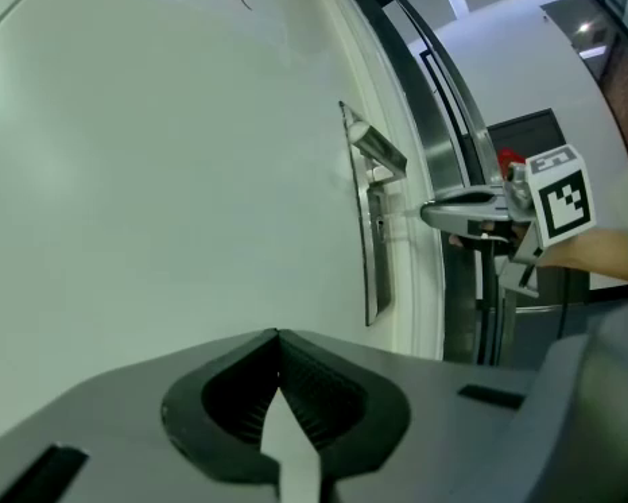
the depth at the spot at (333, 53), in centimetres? 30.4 centimetres
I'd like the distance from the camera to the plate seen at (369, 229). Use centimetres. 27.9 centimetres
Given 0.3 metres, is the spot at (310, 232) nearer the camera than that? yep
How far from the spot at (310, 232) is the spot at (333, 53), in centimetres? 39.4 centimetres
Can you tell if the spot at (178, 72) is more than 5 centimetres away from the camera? yep
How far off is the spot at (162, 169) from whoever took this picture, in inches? 4.2 inches
